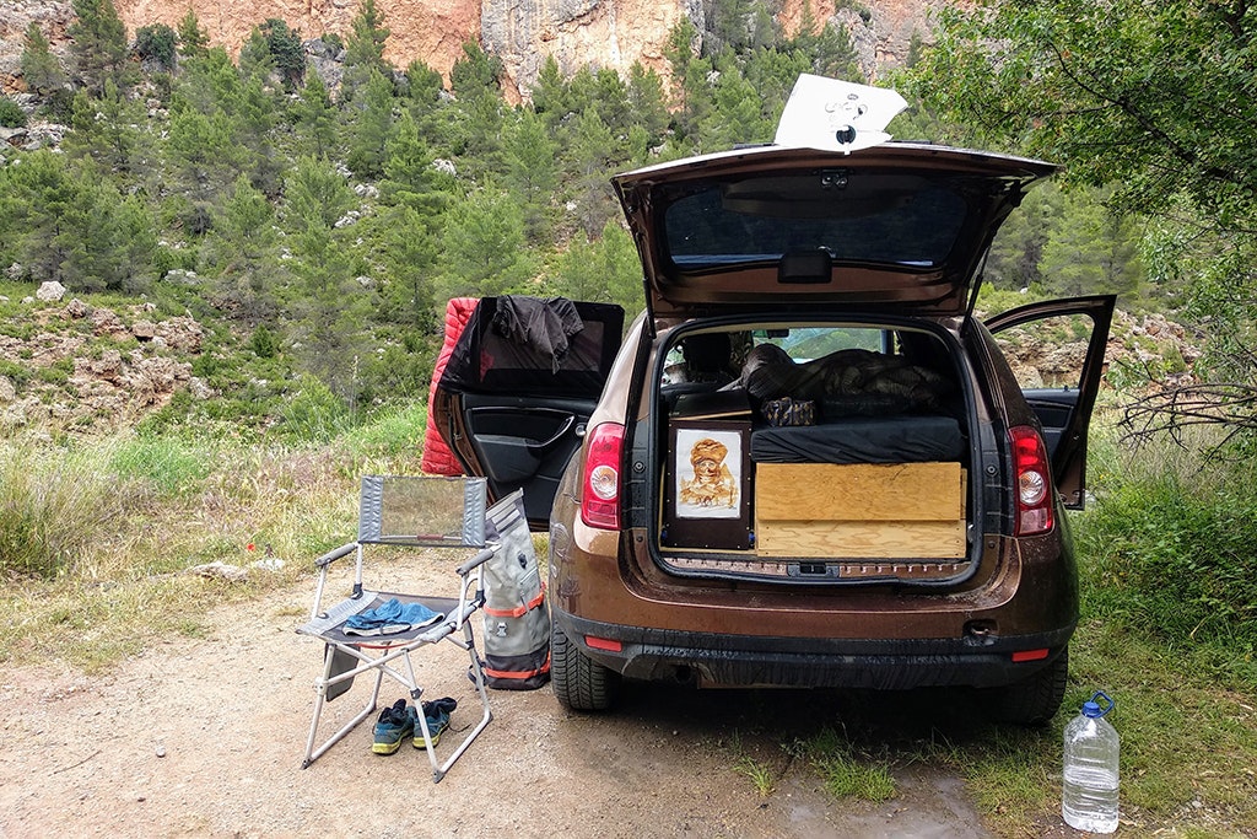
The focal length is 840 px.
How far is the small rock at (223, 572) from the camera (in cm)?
514.8
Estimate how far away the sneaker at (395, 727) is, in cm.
303.7
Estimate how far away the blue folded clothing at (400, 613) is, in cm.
317.6
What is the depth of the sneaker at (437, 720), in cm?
316.2
